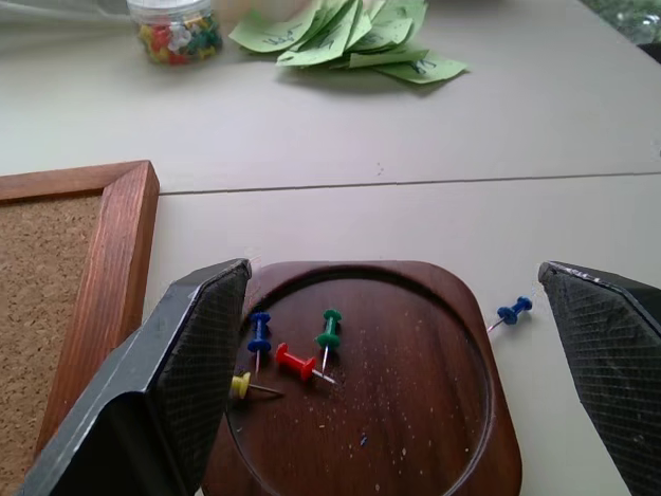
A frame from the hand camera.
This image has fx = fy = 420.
Operator: Which would the camera see as farther away: the point at (x=378, y=155) or the reddish-brown rounded tray located at (x=435, y=417)? Return JSON.
Robot: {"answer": "point at (x=378, y=155)"}
